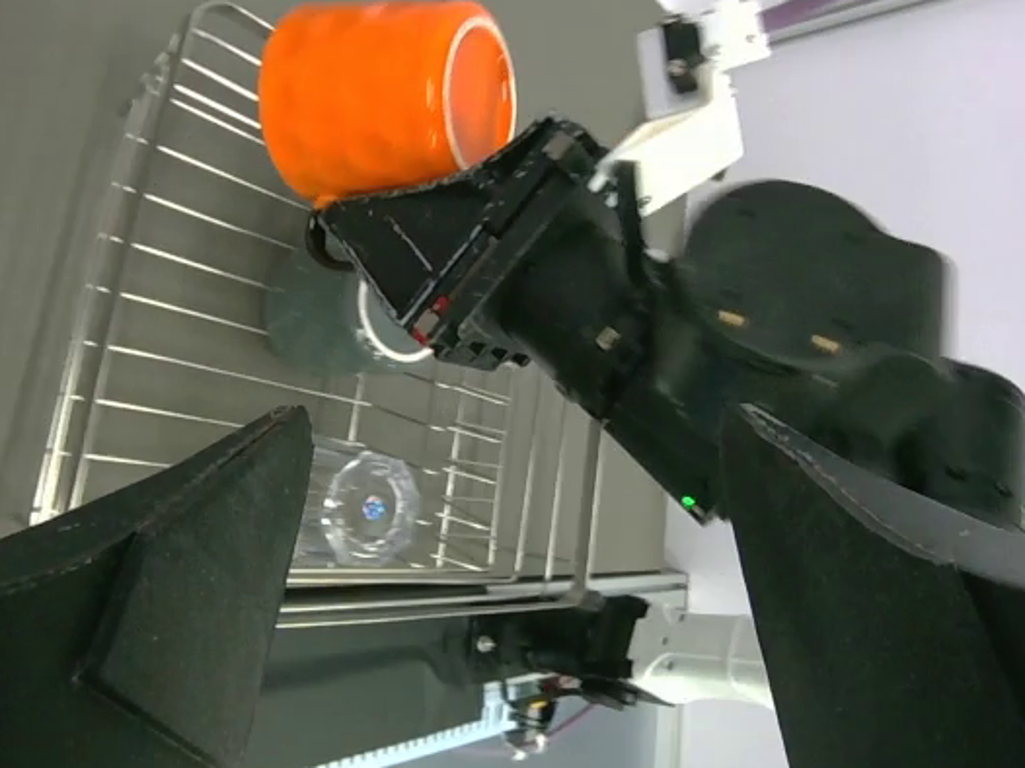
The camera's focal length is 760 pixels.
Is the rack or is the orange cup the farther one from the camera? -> rack
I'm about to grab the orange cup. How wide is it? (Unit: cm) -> 10.9
